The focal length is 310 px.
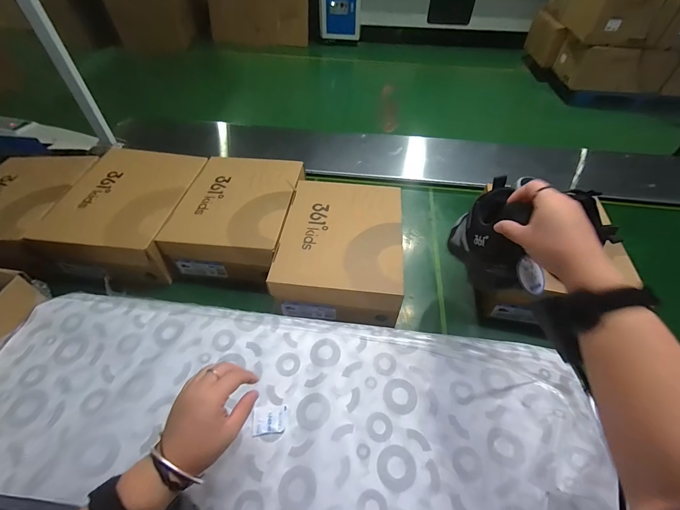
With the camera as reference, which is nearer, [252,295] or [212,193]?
[212,193]

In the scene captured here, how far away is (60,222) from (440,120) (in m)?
2.379

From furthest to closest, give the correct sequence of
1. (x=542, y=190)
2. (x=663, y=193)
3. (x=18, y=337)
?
(x=663, y=193) → (x=18, y=337) → (x=542, y=190)

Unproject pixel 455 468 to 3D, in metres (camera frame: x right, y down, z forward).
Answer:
(0.145, 0.268, 0.389)

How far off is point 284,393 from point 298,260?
22.2 centimetres

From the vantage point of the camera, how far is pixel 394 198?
0.672 metres

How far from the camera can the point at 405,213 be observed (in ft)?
2.735

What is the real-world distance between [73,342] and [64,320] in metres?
0.048

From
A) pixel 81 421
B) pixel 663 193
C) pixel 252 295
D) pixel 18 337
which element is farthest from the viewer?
pixel 663 193

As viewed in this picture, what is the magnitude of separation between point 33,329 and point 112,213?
0.795ft

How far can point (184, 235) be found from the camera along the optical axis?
589mm

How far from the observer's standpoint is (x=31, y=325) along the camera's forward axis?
485 millimetres

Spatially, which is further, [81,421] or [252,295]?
[252,295]

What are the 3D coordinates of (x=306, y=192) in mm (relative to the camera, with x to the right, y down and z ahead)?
(-74, -136, 678)

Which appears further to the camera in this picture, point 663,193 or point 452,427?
point 663,193

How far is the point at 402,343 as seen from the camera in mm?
504

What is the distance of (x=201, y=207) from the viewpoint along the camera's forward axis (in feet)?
2.104

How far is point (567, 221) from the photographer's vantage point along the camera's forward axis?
29.7 centimetres

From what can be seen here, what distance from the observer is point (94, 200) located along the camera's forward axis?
2.064ft

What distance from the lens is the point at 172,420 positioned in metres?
0.302

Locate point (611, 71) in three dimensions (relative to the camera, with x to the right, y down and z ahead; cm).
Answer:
(163.3, -110.2, 186.4)

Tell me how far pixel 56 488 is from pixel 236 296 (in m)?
0.446

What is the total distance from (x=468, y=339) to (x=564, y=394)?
0.143 meters
